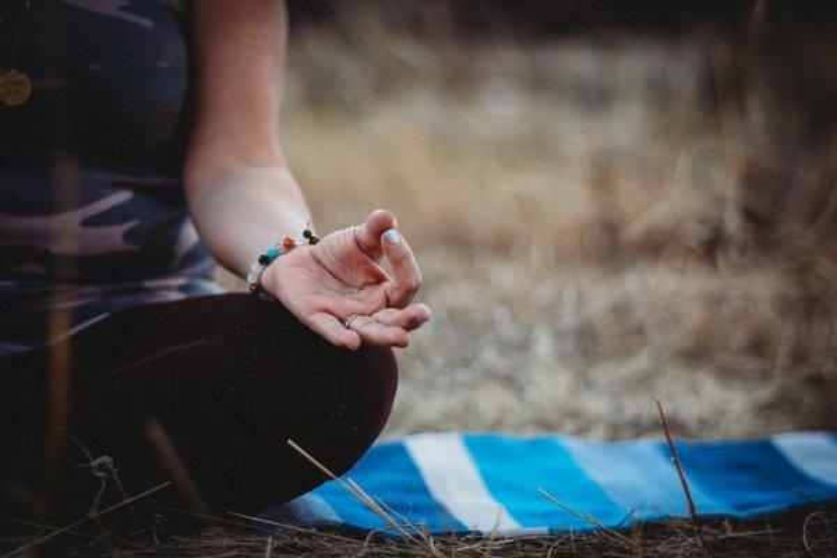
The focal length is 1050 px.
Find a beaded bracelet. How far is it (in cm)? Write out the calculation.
Location: (271, 257)
Endpoints: (249, 285), (310, 226)
Size in pixels = sqrt((310 - 249)^2 + (285 - 226)^2) = 85 px
Actual size: about 6.2 cm
Depth = focal length * actual size / size in pixels = 1050 * 6.2 / 85 = 76.6 cm
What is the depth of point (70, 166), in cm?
80.1
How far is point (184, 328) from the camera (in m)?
0.806
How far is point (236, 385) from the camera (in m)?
0.732
